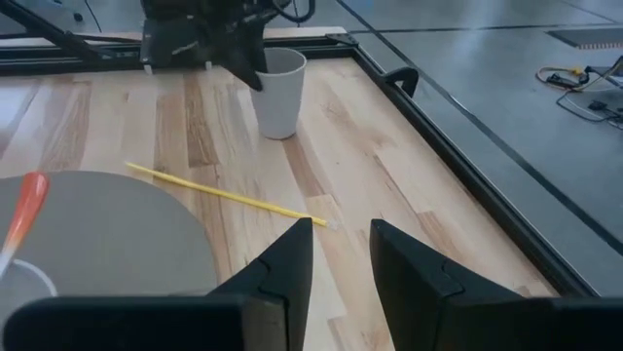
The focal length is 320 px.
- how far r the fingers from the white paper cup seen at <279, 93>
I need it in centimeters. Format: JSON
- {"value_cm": 32.8}
